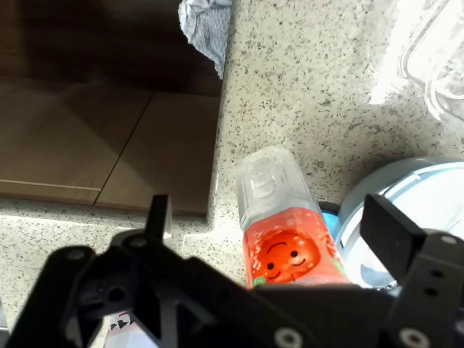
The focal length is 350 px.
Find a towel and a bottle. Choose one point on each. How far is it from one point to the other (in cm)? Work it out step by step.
Towel: at (210, 35), depth ≈ 46.5 cm
Bottle: at (291, 255), depth ≈ 27.5 cm
Offset across the image ≈ 25.2 cm
Depth offset = 46.5 − 27.5 = 19.0 cm
Distance = √(offset across the image² + depth offset²) = √(25.2² + 19.0²) = 31.6 cm
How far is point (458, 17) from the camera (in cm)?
37.5
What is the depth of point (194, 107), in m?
1.077
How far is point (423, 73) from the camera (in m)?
0.403
